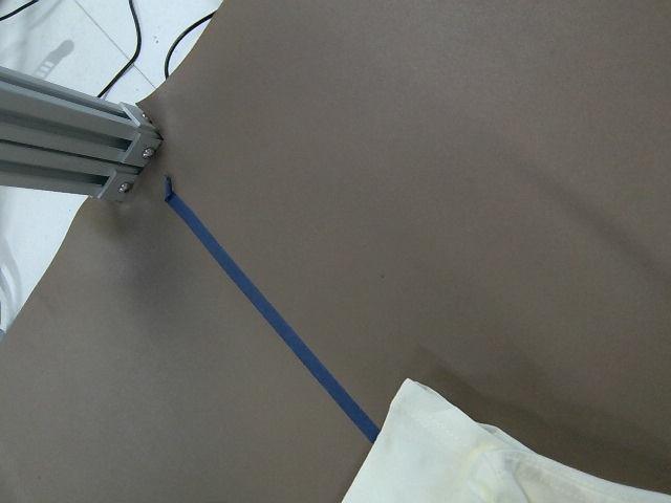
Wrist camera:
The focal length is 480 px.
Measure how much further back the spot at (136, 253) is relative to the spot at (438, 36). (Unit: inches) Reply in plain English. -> About 3.7 in further away.
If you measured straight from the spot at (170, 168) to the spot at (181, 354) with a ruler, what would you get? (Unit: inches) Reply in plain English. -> ~5.4 in
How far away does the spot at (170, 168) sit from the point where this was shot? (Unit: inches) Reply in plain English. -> It's about 14.1 in away.
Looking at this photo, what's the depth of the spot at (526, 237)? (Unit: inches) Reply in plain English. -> Approximately 10.3 in.
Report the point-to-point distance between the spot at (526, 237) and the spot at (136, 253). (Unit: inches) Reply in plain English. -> Just about 11.0 in.
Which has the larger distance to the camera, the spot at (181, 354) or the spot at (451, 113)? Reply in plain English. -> That would be the spot at (181, 354).
